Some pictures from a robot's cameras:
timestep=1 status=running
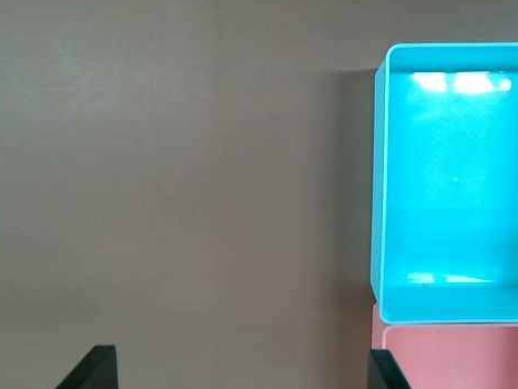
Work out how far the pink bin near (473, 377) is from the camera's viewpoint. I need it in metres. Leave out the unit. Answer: 0.607
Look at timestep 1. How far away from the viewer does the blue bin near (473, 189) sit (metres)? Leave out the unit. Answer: 0.576
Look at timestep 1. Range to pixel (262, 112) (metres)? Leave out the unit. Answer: 0.576
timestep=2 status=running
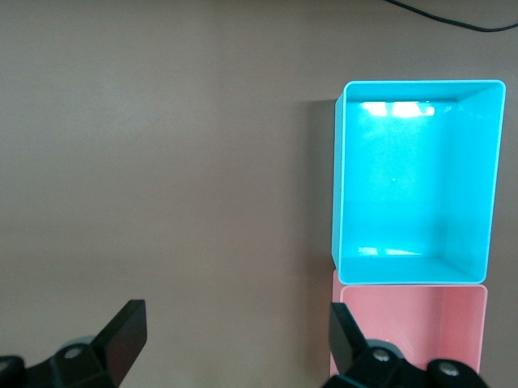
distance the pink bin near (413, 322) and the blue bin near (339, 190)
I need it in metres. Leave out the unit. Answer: 0.335
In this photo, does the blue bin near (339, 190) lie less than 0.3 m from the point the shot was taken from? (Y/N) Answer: N
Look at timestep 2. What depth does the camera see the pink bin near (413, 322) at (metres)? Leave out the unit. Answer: 0.623
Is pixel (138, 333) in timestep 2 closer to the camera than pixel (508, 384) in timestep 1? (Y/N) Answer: Y
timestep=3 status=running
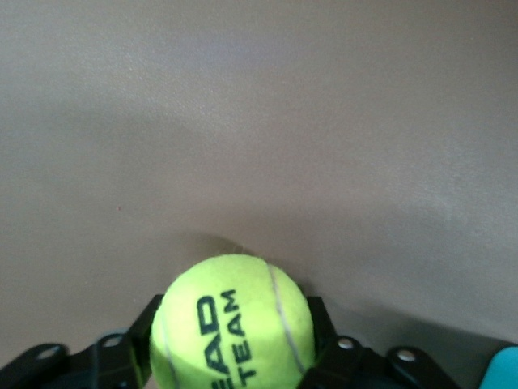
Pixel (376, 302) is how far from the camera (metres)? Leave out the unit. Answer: 0.155
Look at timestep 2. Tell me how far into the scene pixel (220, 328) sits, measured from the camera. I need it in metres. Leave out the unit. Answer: 0.630
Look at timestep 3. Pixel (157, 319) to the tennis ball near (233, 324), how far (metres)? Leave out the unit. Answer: 0.031
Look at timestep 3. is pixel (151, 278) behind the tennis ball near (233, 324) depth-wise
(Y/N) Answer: Y
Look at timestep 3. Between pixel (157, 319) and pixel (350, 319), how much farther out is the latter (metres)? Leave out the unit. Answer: 0.038
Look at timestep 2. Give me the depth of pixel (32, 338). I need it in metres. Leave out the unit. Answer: 0.641
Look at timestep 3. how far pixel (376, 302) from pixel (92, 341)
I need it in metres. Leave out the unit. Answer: 0.146
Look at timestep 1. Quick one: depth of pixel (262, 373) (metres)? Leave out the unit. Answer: 0.622
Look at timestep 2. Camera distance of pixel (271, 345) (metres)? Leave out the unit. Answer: 0.634
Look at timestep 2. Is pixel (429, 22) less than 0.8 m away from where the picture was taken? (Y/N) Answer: Y
